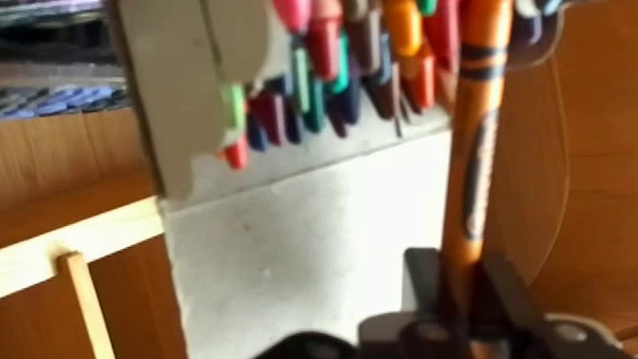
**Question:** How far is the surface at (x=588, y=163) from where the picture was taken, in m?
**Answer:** 0.544

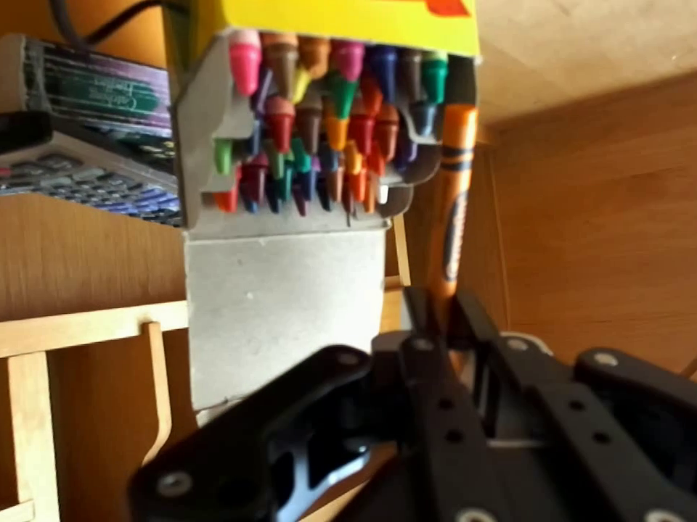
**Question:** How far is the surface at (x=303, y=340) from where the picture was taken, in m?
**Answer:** 0.179

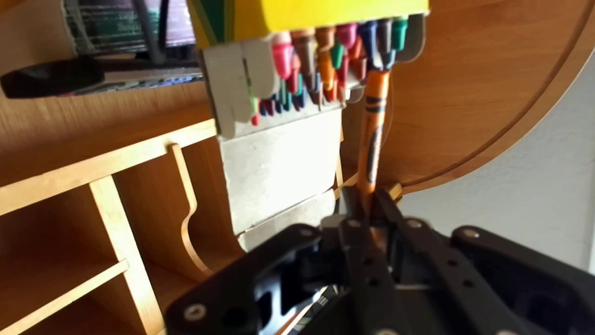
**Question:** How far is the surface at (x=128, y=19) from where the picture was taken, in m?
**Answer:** 0.154

